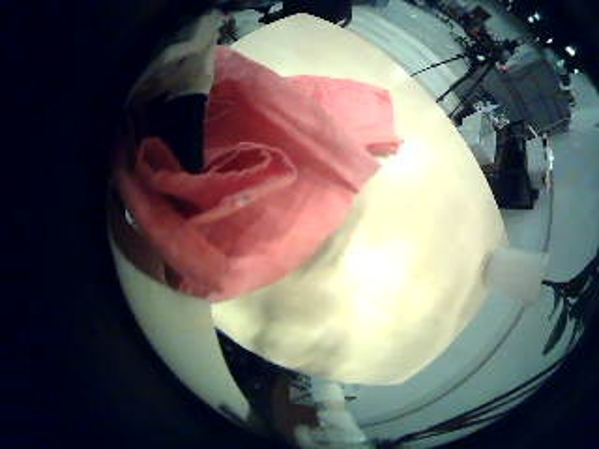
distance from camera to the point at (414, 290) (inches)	10.2
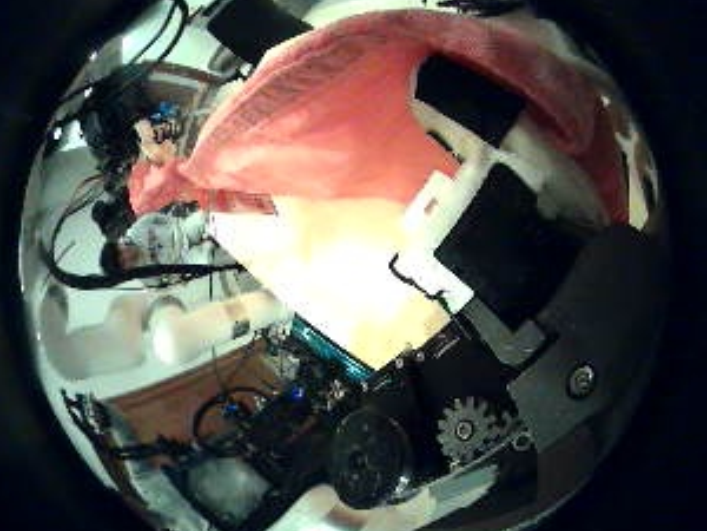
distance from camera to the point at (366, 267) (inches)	11.0
